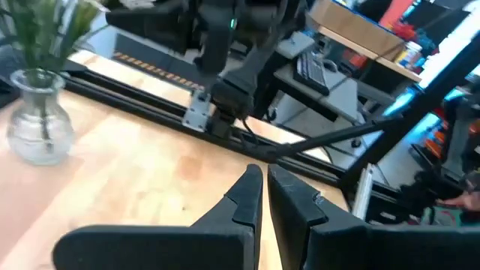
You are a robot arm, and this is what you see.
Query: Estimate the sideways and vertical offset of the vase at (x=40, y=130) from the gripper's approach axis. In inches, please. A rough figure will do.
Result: 11 inches left / 2 inches down
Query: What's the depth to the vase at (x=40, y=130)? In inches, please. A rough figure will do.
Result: around 13 inches
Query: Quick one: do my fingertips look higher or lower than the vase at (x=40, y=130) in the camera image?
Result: lower
